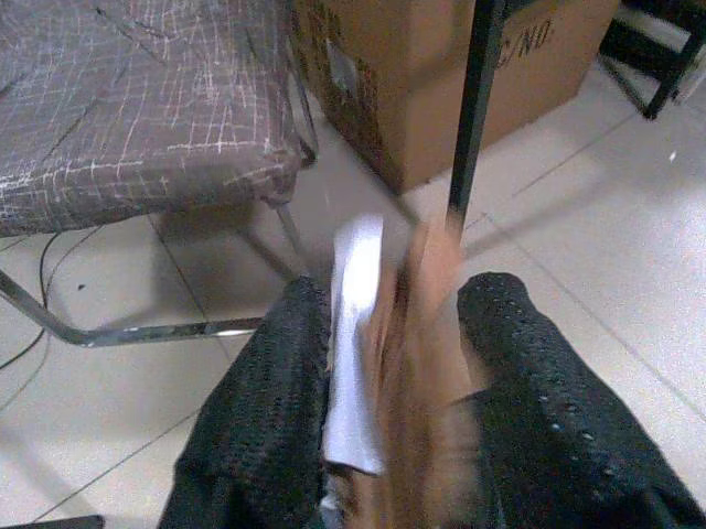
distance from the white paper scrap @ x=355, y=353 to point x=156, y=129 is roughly 43.3 cm
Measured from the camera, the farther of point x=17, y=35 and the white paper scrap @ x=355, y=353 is point x=17, y=35.
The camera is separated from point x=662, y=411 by 67.8 cm.
